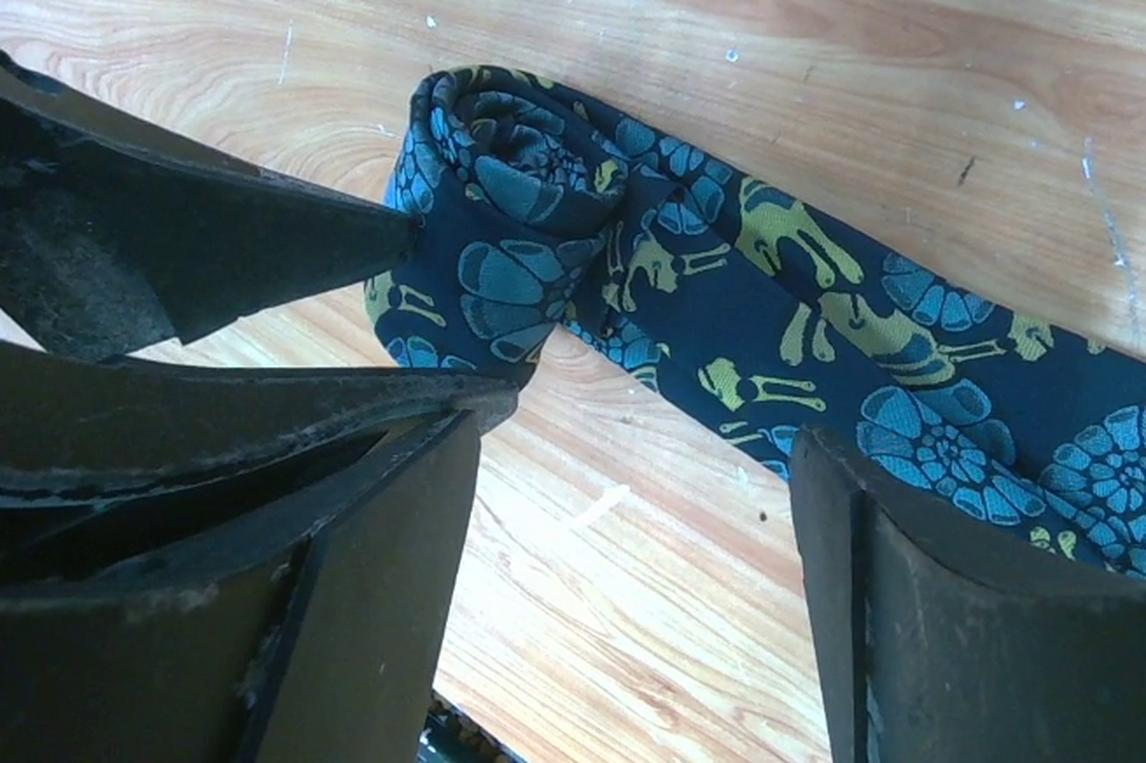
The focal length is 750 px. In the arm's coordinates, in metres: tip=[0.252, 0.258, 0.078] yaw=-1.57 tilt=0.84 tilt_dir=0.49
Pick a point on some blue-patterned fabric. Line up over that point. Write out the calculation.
Blue-patterned fabric: at (602, 233)
Going straight down, the gripper lands at: (729, 381)
Error right in the image: about -0.032 m
Error up in the image: about 0.037 m
Image right, in the arm's axes = (cos(yaw), sin(yaw)) = (cos(-1.57), sin(-1.57)) = (0.001, -1.000)
Image up, in the arm's axes = (-sin(yaw), cos(yaw)) = (1.000, 0.001)
Move = error right * image right + error up * image up = -0.032 * (0.001, -1.000) + 0.037 * (1.000, 0.001) = (0.037, 0.032) m
Goal = tip + move = (0.252, 0.258) + (0.037, 0.032) = (0.289, 0.290) m
Distance to move = sqrt(0.037^2 + 0.032^2) = 0.049 m
Lined up before the move (within 0.02 m)? 0.049 >= 0.02, so no
